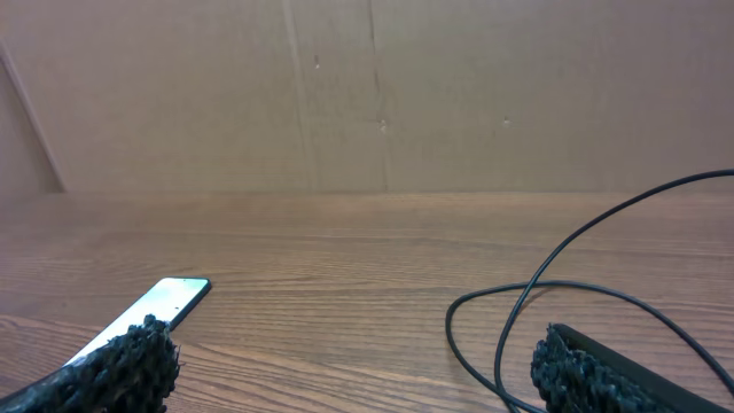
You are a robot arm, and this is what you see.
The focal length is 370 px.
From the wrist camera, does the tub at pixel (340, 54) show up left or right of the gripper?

not in view

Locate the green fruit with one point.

not in this picture

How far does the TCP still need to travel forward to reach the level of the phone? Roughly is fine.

26 cm

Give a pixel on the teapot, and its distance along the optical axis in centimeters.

not in frame

